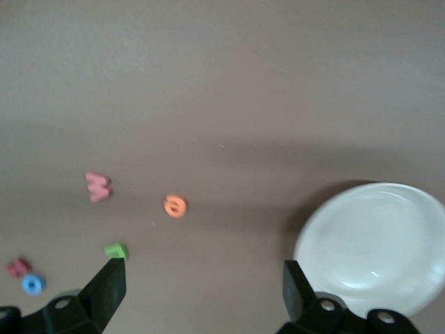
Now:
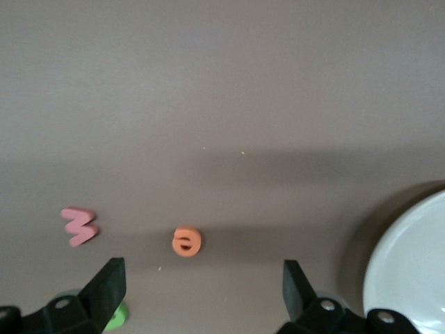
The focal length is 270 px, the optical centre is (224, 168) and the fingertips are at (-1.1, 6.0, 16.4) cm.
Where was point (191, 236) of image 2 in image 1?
[179, 203]
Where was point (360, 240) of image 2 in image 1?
[296, 219]
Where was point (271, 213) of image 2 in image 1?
[239, 192]
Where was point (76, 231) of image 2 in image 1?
[95, 191]
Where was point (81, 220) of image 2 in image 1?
[100, 183]
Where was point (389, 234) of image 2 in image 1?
[313, 216]
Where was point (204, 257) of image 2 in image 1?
[187, 218]
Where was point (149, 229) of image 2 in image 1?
[149, 194]
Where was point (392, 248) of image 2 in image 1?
[313, 227]
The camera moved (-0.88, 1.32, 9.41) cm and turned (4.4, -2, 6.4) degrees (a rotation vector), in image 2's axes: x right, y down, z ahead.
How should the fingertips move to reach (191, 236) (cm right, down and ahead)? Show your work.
In image 1: (179, 203)
Lens distortion: small
With the camera's turn undone = (179, 203) rotated by (-4.4, 2, -6.4) degrees = (193, 228)
Disparity in y = 228 - 236 = -8 px, too small to triangulate
Depth: about 23.9 cm
Right of the camera = (x - centre x) * depth / focal length = (191 - 224) * 23.9 / 270 = -2.9 cm
Down from the camera = (y - centre y) * depth / focal length = (236 - 168) * 23.9 / 270 = 6.0 cm
From the fingertips = (right, down, depth) - fingertips = (-2.9, 6.0, 23.9) - (-1.1, 6.0, 16.4) = (-1.8, 0.0, 7.5) cm
Is that point where the fingertips would close? no
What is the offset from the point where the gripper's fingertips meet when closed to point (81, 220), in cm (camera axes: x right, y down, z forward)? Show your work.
In image 1: (100, 183)
Lens distortion: small
With the camera's turn undone = (100, 183) rotated by (-4.4, 2, -6.4) degrees = (114, 217)
Disparity in x = 114 - 81 = 33 px
Pixels from centre = 114 - 224 = -110 px
Depth = (focal length * move right - pixels from centre * move ahead) / disparity = (270 * (-0.88) - (-110) * 9.41) / 33 = (-237.6 - (-1035.1)) / 33 = 797.5 / 33 = 24.2 cm
Right of the camera: about -12.9 cm
Down from the camera: about 4.8 cm
From the fingertips = (right, down, depth) - fingertips = (-12.9, 4.8, 24.2) - (-1.1, 6.0, 16.4) = (-11.8, -1.2, 7.8) cm
Is that point where the fingertips would close? no
